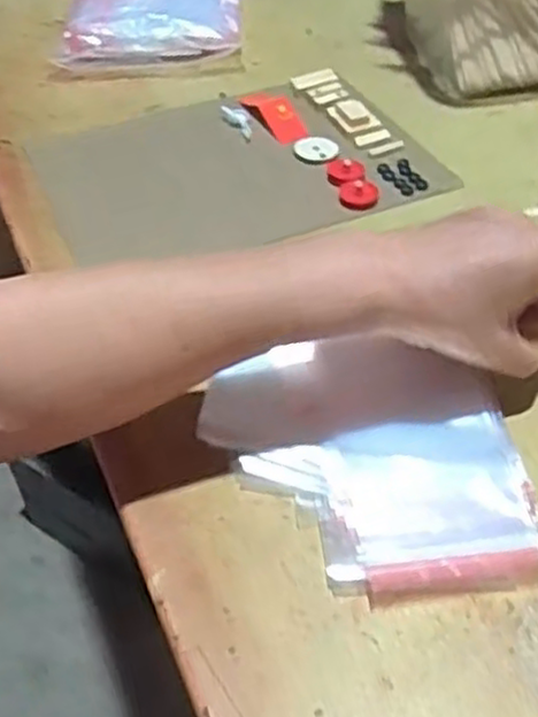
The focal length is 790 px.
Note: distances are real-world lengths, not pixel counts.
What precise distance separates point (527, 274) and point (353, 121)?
0.307m

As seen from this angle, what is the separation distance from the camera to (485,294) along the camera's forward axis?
369 millimetres

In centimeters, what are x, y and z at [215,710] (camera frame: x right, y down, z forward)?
(-2.1, 14.1, 32.0)

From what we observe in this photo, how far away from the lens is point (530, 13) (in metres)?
0.664

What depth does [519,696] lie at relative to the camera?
12.53 inches

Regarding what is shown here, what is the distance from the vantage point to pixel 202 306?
348 millimetres

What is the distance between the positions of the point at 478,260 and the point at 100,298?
174mm

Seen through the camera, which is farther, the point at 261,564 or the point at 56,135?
the point at 56,135

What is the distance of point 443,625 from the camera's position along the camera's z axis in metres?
0.342

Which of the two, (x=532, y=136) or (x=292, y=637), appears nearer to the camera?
(x=292, y=637)

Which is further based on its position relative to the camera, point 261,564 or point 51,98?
point 51,98

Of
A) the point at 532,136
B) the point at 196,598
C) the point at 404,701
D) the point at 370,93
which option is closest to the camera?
the point at 404,701

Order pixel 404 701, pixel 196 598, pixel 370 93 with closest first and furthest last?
pixel 404 701 → pixel 196 598 → pixel 370 93

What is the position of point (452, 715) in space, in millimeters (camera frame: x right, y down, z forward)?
(74, 143, 315)

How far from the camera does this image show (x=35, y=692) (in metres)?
1.081

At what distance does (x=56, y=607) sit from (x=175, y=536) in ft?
2.944

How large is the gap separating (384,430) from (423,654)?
0.114 metres

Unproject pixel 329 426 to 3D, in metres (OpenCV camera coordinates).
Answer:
(0.032, 0.036, 0.417)

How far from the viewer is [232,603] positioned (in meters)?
0.353

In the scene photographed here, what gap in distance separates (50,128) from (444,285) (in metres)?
0.433

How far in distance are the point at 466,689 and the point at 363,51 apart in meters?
0.619

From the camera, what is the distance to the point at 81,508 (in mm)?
1159

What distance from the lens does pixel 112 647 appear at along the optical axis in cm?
113.0
